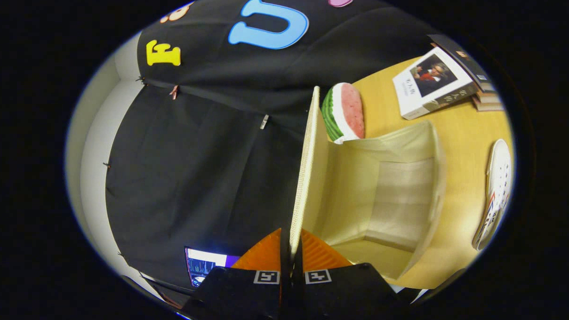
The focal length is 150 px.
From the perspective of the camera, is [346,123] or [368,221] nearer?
[368,221]

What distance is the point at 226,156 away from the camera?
0.930 m

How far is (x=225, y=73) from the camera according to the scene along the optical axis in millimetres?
678

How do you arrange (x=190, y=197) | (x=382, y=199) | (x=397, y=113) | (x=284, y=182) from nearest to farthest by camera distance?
(x=382, y=199) < (x=397, y=113) < (x=190, y=197) < (x=284, y=182)

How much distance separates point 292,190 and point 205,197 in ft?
1.914

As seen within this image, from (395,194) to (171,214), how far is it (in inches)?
44.51

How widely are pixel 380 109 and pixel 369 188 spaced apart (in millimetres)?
325

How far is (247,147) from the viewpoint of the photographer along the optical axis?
39.10 inches

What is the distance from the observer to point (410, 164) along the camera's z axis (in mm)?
280

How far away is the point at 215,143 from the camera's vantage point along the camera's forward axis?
0.897m

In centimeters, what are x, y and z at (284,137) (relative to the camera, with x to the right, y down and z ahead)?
(-0.4, -18.3, 109.0)

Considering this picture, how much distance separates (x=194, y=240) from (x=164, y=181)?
0.481m

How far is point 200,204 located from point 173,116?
2.213 ft

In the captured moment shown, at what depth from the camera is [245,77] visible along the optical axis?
28.22 inches

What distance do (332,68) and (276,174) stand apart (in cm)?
81.4

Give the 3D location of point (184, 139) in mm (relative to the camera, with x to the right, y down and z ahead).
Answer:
(-623, -153, 813)

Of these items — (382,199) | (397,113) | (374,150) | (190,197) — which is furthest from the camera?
(190,197)

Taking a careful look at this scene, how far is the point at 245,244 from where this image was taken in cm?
90.5

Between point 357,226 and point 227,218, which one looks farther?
point 227,218

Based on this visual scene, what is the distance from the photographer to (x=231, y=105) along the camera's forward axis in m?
0.924

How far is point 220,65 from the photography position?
62.3cm

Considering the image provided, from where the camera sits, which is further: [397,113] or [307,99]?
[307,99]

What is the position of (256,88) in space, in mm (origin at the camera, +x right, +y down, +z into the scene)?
(-165, -481, 802)
